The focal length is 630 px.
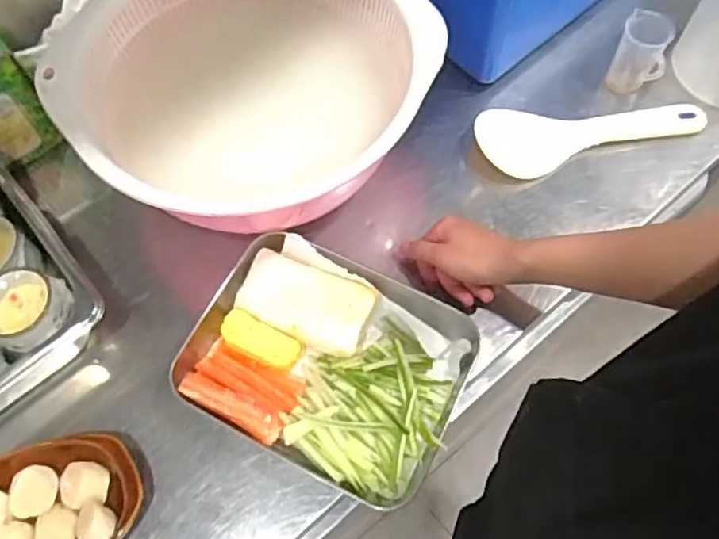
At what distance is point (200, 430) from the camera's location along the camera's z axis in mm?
619

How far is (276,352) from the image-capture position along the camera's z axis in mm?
610

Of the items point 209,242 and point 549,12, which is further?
point 549,12

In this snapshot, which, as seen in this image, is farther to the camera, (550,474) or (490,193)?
(490,193)

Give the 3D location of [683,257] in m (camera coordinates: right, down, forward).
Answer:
(0.253, -0.010, 0.492)

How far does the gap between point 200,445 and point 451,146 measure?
433mm

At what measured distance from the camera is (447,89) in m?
0.769

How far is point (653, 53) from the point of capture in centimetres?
70.6

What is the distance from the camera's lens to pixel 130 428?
60.9cm

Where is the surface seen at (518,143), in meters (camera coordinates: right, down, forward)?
(0.183, -0.145, 0.723)

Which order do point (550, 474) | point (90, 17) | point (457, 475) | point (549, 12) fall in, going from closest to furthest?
1. point (550, 474)
2. point (90, 17)
3. point (549, 12)
4. point (457, 475)

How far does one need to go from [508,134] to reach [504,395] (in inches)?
35.12

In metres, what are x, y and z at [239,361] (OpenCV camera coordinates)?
(-0.117, 0.090, 0.613)

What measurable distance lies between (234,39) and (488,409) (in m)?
1.082

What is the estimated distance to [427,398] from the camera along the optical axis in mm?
598

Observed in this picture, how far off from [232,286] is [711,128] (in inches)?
22.95

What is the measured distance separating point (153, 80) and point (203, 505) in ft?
1.437

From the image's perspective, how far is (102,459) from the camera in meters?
0.576

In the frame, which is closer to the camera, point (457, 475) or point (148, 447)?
point (148, 447)

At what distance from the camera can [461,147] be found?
2.443 feet

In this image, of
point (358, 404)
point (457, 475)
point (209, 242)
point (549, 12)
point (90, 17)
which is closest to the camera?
point (358, 404)

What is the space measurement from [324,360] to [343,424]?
0.074 m

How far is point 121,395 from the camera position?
0.623m
